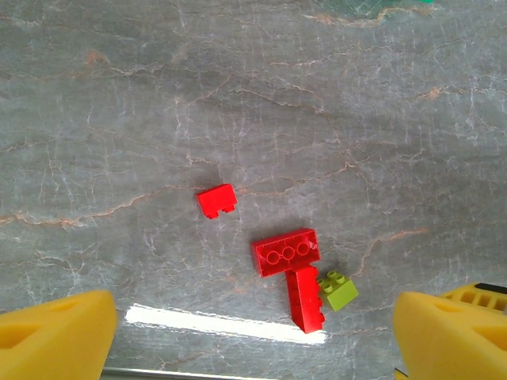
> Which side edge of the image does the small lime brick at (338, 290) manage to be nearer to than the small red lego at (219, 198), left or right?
right
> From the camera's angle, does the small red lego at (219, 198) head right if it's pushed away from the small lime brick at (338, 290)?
no
